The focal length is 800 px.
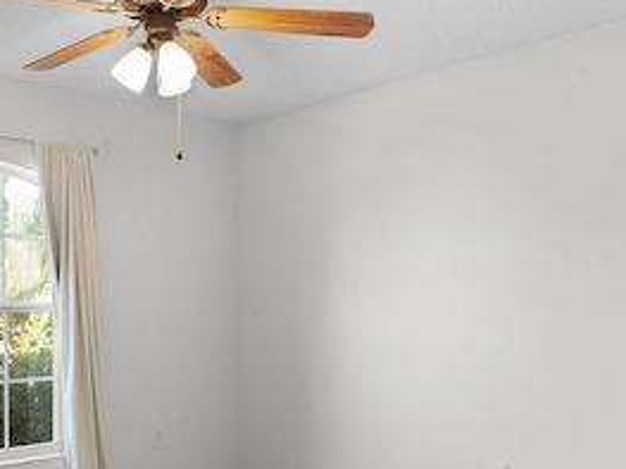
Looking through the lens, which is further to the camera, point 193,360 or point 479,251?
point 193,360

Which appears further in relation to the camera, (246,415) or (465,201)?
(246,415)

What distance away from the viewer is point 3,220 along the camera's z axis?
155 inches

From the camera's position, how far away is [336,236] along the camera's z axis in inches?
179

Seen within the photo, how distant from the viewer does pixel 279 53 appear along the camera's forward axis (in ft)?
12.3

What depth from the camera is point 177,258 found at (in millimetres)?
4696

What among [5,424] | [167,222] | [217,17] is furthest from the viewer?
[167,222]

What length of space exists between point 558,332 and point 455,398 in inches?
23.8

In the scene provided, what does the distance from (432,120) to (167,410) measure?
7.10 ft

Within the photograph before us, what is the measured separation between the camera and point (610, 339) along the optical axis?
351 centimetres

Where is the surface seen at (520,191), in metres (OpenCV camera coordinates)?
(0.90, -0.18, 3.84)

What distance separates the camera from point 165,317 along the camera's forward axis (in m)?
4.59

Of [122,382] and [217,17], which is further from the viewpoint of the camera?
[122,382]

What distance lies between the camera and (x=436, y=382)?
4063 millimetres

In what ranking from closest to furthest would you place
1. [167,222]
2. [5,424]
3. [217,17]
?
[217,17], [5,424], [167,222]

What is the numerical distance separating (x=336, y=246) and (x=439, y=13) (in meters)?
1.51

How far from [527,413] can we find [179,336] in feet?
6.50

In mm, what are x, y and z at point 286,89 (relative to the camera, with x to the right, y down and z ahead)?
(-159, -760, 4351)

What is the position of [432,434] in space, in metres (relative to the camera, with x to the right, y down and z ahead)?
(0.58, 1.00, 4.05)

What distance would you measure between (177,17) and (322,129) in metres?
2.17

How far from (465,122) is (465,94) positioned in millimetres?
135

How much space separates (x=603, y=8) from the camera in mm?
3461

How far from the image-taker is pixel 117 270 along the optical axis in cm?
436
